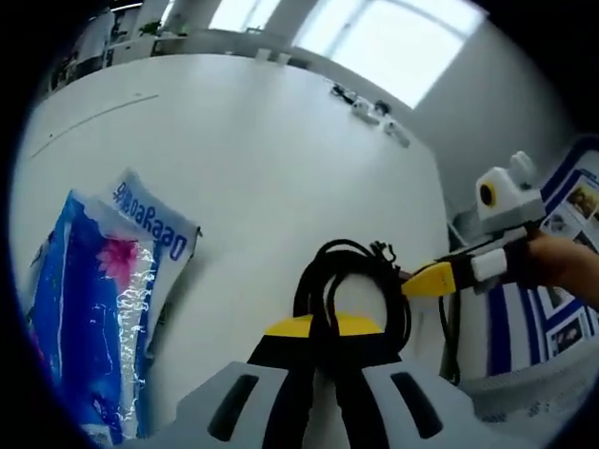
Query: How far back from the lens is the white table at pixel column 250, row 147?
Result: 232 mm.
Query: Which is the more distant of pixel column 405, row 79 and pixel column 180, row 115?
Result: Pixel column 405, row 79.
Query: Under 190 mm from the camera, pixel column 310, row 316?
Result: Yep.
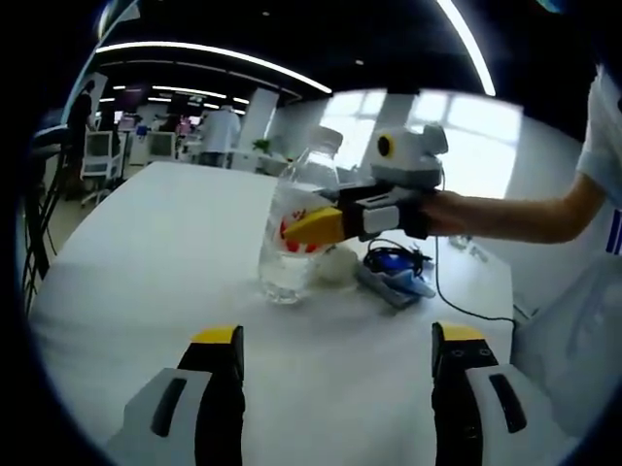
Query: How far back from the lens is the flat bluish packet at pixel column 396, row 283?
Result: 291 mm.
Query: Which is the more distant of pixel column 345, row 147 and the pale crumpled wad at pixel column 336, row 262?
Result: Pixel column 345, row 147.
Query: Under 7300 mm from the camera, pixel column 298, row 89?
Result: Yep.
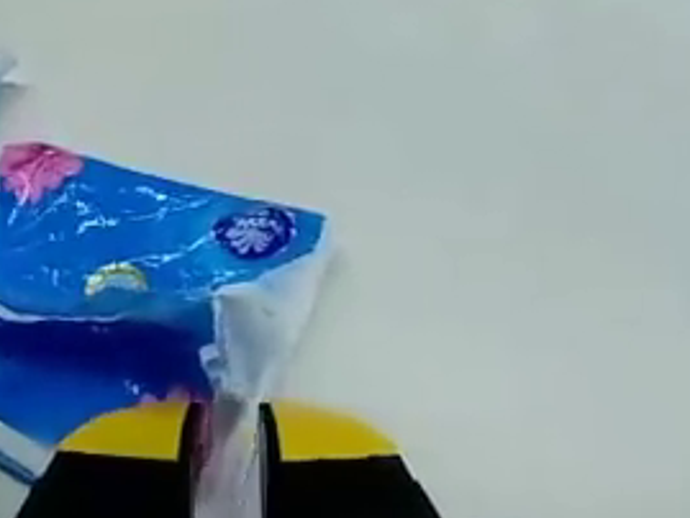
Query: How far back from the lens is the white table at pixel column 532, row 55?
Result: 201 mm.
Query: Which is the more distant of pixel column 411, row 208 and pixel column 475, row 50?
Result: Pixel column 475, row 50.
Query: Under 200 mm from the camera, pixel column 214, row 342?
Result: Yep.
